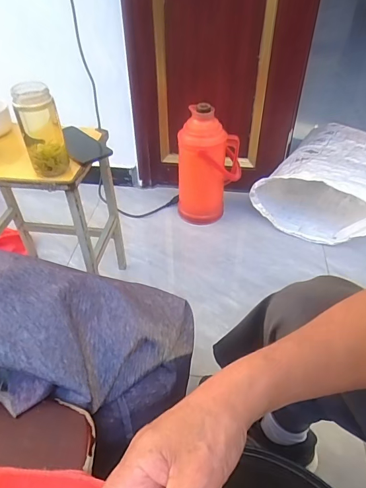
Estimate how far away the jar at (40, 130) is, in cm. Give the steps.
Opposite edges: (26, 82), (55, 178)
Real span ≈ 17.5 cm
Span in the image = √((55 - 26)² + (178 - 82)²) = 100 px
Focal length ≈ 380 px
Depth = focal length · real span / span in the image = 380 · 17.5 / 100 = 66.5 cm
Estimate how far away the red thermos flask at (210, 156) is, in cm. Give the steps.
Opposite edges: (206, 102), (208, 224)
Real span ≈ 39.7 cm
Span in the image = √((208 - 206)² + (224 - 102)²) = 122 px
Depth = focal length · real span / span in the image = 380 · 39.7 / 122 = 123.7 cm
